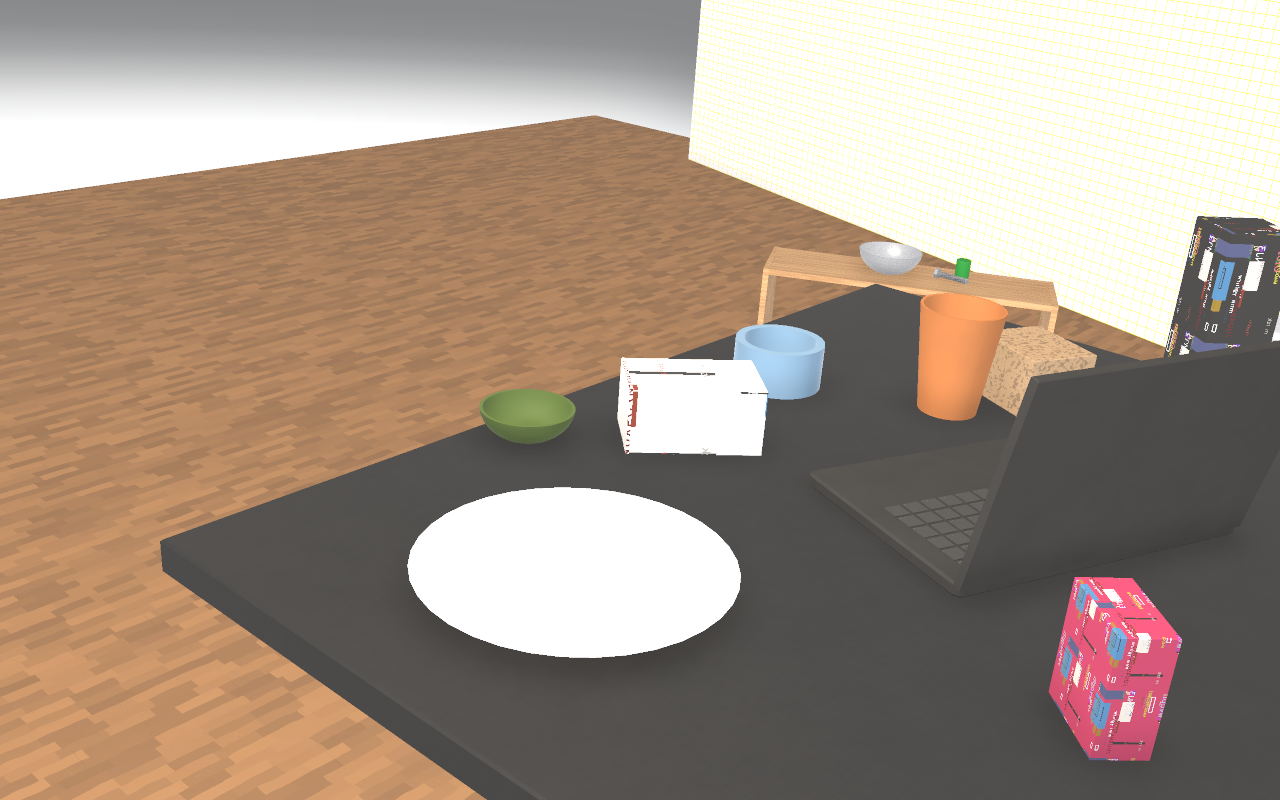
> From where this photo was taken, how far away is the plate at (574, 572)? Roughly is fine. Tell me briefly.
Looks like 38 inches.
> Camera distance of the box at (1113, 668)? Roughly is fine. Tell me briefly.
About 31 inches from the camera.
> What's the range from the camera to the bowl at (527, 414)? Roughly is fine. Tell me briefly.
It's 48 inches away.
> What distance is the cup at (956, 352) from the camera at? Roughly is fine. Tell me briefly.
I'd say 50 inches.
